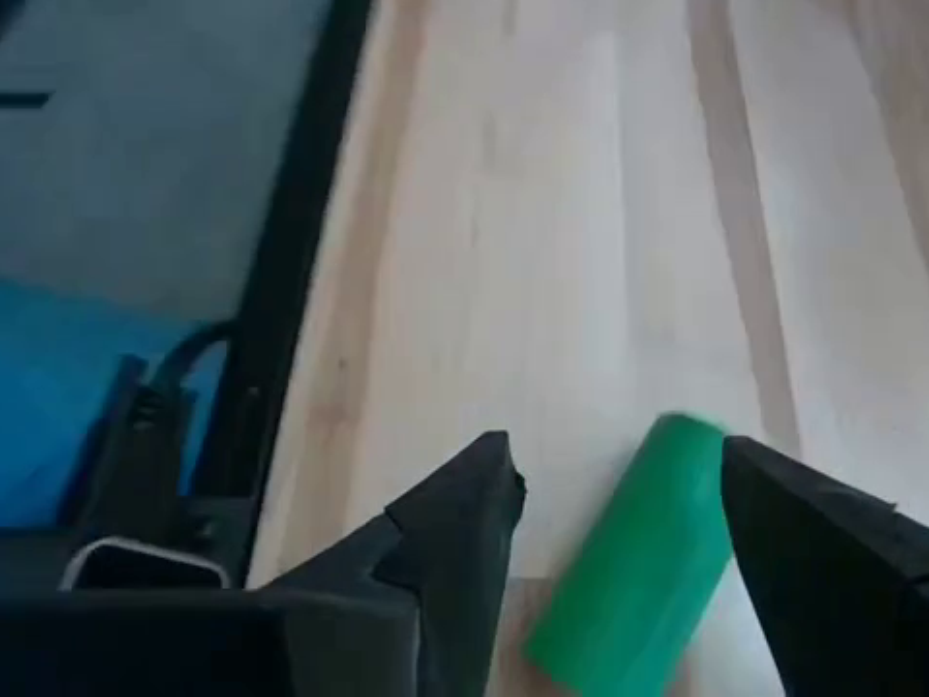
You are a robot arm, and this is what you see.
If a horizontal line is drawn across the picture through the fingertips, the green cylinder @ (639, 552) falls below it.
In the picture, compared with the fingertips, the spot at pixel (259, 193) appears higher.
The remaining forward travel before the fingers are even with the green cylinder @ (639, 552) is 0.009m.
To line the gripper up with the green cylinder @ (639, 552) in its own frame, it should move 0.006m to the right and 0.026m down.
